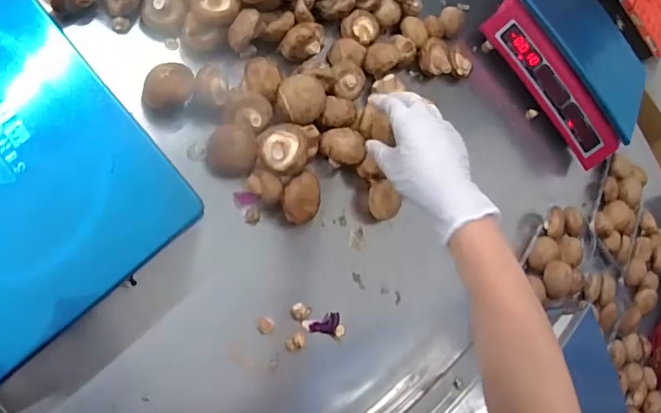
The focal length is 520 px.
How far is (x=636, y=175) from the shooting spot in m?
0.825

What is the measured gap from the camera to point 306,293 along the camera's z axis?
0.540 metres

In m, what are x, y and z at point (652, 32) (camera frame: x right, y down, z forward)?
(1.122, -0.541, 1.434)

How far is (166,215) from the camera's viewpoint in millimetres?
377

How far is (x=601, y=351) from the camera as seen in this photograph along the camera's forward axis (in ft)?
1.706

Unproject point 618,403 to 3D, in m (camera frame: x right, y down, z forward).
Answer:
(0.357, 0.231, 0.519)

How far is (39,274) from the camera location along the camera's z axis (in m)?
0.325

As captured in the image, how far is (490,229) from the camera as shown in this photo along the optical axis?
0.401 m

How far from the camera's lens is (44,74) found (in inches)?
13.71

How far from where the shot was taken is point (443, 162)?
43.1 cm

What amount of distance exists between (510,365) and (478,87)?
51.4 centimetres

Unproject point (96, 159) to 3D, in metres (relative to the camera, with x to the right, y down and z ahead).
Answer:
(-0.174, -0.035, 0.360)

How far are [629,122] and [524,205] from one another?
22.9 centimetres

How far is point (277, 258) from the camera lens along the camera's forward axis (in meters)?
0.534
